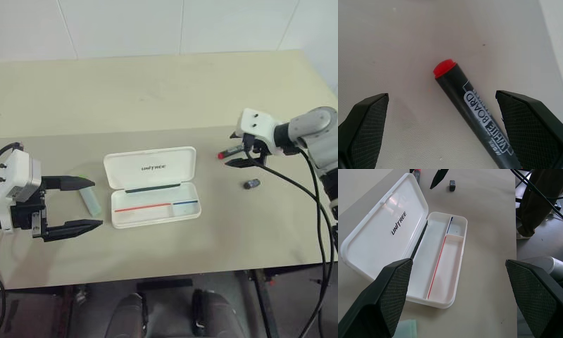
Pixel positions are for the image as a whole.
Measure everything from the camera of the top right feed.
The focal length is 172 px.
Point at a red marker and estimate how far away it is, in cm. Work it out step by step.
Pixel: (477, 109)
Edges: (474, 132), (494, 119)
Span in the image = sqrt((494 - 474)^2 + (132 - 119)^2) = 24 px
True span: about 1.7 cm
Distance = focal length * true span / span in the image = 172 * 1.7 / 24 = 12.2 cm
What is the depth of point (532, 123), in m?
0.07
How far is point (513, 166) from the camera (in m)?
0.12
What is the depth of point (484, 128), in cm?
11.9
